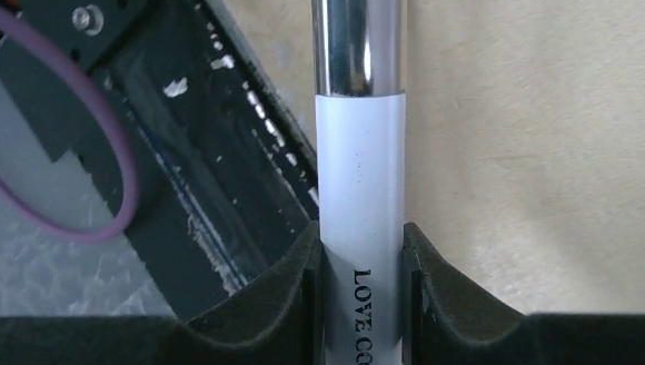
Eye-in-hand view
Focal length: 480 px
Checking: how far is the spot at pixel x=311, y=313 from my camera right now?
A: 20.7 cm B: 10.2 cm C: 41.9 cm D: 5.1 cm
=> B
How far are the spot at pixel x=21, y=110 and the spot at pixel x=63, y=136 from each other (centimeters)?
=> 3.2 cm
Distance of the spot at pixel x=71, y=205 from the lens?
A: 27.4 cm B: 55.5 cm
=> A
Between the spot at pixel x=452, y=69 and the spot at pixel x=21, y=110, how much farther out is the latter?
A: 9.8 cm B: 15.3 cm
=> A
